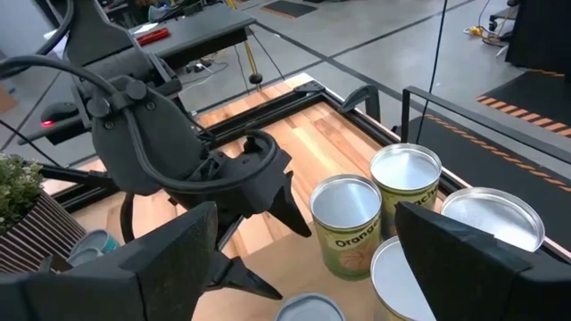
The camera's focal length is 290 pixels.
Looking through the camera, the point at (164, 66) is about 27.2cm away.
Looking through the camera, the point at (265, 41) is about 399.1cm away.
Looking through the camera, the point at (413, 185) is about 27.3cm away.
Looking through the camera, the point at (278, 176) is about 25.1cm away.
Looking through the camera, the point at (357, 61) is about 283.6cm away.
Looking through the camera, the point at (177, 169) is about 19.5cm away.
